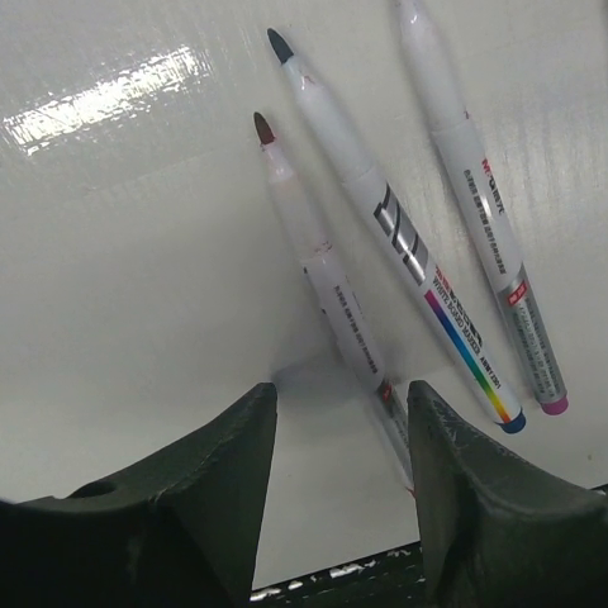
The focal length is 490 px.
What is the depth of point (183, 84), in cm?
11.0
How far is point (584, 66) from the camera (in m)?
0.117
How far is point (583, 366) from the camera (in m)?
0.163
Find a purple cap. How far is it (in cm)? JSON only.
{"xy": [555, 408], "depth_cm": 15.9}
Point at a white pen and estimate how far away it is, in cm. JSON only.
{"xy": [366, 186], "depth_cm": 12.2}
